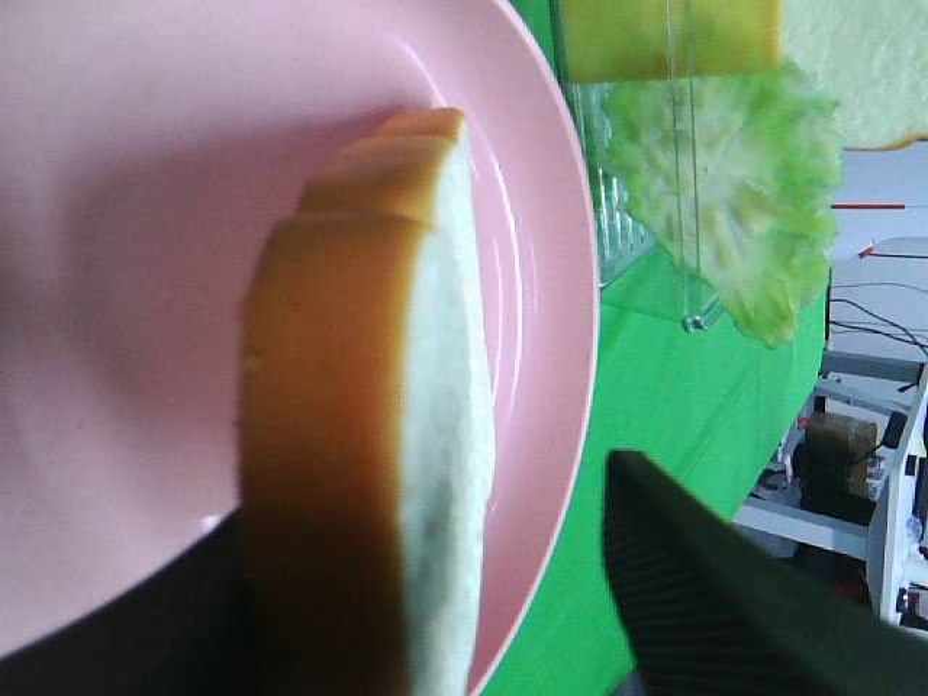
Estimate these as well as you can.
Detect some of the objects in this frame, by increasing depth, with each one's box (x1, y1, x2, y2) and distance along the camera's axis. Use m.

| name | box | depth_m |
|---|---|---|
| pink plate | [0, 0, 599, 690] | 0.136 |
| green lettuce leaf | [603, 64, 842, 347] | 0.227 |
| yellow cheese slice | [560, 0, 780, 83] | 0.247 |
| white bread slice | [780, 0, 928, 149] | 0.293 |

